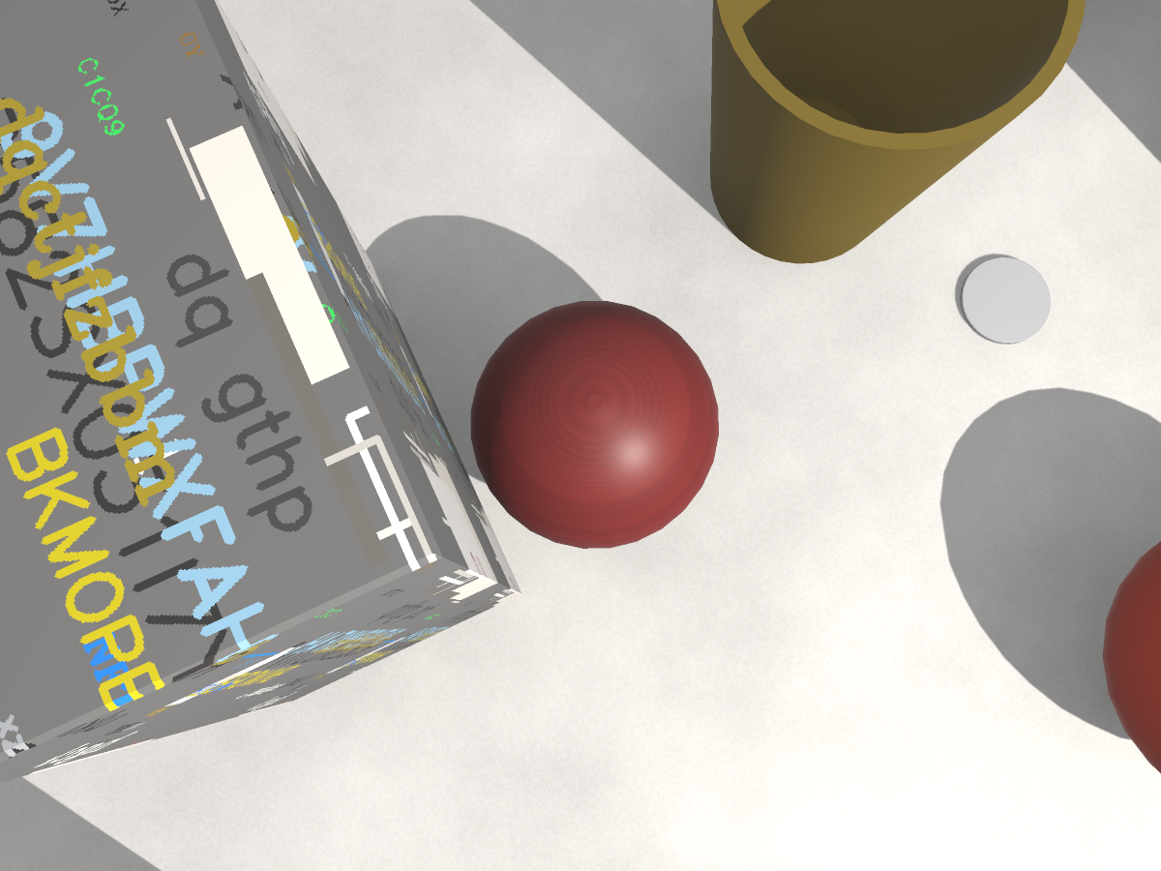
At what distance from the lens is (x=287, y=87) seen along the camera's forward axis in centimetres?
30.9

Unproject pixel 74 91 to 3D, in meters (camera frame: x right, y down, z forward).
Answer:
(-0.057, -0.039, 0.131)

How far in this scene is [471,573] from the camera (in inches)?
6.29

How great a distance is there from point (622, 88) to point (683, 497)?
0.121 meters

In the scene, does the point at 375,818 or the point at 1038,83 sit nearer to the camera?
the point at 1038,83

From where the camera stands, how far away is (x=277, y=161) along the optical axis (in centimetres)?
14.5

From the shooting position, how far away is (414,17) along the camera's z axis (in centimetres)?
31.2

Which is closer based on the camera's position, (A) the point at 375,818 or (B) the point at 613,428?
(B) the point at 613,428

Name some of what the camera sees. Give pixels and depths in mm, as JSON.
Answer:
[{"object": "cup", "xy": [869, 80], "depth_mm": 288}, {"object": "ball", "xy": [594, 424], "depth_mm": 238}]

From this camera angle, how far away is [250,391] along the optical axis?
0.125 m

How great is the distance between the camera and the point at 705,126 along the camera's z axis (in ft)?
1.009

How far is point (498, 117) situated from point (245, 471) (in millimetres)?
205

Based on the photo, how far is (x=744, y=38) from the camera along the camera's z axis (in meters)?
0.207

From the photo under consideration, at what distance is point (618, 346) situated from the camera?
0.797 feet

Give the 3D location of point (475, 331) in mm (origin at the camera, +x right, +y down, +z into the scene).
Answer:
(-27, -27, 299)

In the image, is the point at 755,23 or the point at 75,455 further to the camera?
the point at 755,23

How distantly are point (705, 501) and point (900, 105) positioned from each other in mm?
109

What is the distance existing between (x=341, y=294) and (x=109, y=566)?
0.046 m
